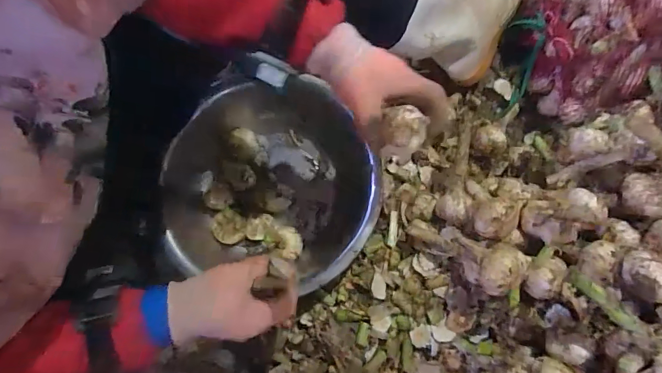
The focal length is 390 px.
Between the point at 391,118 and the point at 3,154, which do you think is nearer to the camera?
the point at 3,154

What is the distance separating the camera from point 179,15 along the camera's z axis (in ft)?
1.128

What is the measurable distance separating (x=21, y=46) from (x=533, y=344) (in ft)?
1.932

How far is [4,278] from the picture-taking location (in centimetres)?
23.5

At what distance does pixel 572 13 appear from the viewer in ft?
1.974

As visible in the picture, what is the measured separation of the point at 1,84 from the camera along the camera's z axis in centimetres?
21.7

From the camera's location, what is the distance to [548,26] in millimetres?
620

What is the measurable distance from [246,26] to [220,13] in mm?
24

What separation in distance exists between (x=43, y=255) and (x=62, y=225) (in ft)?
0.083

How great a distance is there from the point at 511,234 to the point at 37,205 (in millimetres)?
506

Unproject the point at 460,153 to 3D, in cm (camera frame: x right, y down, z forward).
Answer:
(18.0, -4.6, 55.1)

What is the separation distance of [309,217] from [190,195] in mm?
183

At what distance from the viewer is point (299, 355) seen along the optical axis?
22.96 inches

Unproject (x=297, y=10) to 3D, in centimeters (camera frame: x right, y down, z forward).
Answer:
(-3.0, -15.9, 35.6)

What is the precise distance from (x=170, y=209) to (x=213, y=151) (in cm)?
10.9

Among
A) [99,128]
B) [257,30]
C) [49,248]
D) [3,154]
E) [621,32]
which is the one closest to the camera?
[3,154]

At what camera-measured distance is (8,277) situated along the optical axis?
0.238 meters

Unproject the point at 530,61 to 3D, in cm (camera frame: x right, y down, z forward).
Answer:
(33.7, -21.1, 66.6)

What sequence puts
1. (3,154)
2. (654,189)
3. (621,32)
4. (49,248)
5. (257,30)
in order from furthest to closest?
(621,32) → (654,189) → (257,30) → (49,248) → (3,154)

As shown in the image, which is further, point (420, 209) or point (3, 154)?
point (420, 209)

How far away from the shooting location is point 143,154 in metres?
0.574

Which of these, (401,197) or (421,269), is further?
(401,197)

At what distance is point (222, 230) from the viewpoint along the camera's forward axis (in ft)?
1.906
